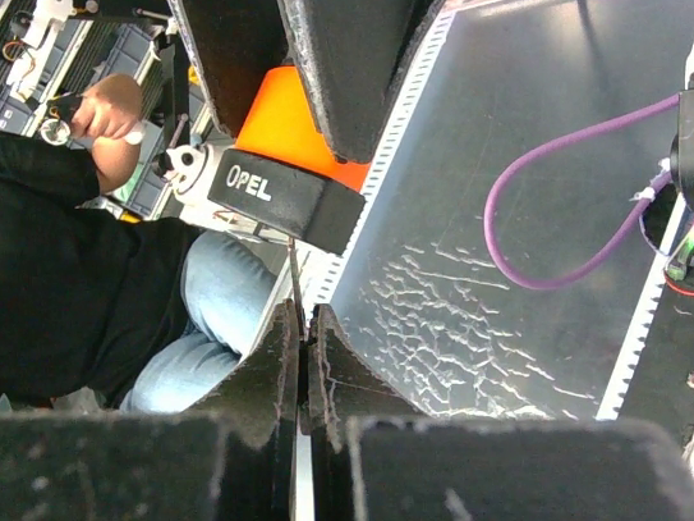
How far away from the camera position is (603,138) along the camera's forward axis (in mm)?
503

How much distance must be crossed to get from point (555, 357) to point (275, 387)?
409mm

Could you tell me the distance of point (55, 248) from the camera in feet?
2.83

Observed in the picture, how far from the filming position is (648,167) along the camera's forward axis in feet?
1.52

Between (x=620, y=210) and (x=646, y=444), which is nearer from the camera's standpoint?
(x=646, y=444)

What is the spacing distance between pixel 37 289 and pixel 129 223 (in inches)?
8.65

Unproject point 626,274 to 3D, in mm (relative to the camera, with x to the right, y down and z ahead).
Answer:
(216, 11, 441)

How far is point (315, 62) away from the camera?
10.9 cm

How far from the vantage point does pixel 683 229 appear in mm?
426

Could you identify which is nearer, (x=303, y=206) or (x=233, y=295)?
(x=303, y=206)

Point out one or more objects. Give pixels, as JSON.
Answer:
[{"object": "thin key", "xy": [294, 278]}]

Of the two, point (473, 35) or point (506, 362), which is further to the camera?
point (473, 35)

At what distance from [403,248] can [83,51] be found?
312.5 centimetres

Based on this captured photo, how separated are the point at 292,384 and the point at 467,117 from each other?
0.59 meters

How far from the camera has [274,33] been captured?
0.15 m

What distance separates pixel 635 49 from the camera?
0.52m

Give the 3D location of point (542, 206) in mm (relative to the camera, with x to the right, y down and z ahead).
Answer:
(179, -50, 519)

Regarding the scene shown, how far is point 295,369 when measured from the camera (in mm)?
99
